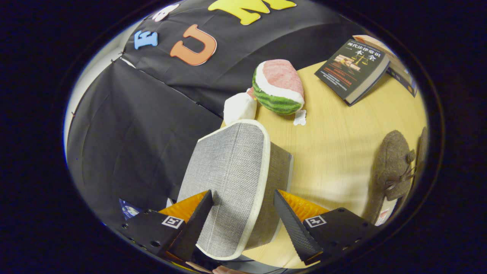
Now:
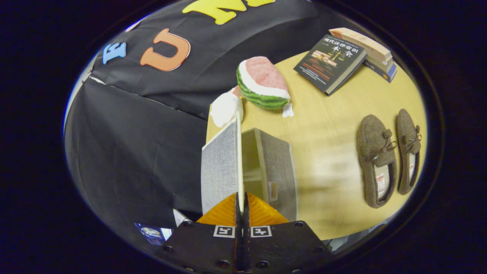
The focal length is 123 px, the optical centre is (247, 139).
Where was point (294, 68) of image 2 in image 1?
[315, 73]
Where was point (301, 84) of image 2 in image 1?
[320, 91]
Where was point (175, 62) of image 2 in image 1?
[202, 58]
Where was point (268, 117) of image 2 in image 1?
[277, 123]
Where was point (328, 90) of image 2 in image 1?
[349, 98]
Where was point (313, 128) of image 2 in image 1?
[324, 141]
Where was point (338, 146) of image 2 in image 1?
[349, 166]
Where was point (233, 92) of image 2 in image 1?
[248, 92]
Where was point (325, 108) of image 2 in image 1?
[344, 120]
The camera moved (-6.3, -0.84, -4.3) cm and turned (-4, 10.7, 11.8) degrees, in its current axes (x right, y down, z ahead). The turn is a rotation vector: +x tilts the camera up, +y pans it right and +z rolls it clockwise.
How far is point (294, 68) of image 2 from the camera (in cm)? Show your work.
Match in image 1: (315, 73)
Lens distortion: too large to triangulate
Depth ≈ 35.4 cm
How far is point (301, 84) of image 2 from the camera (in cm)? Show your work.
Match in image 1: (320, 91)
Lens distortion: too large to triangulate
Depth ≈ 36.9 cm
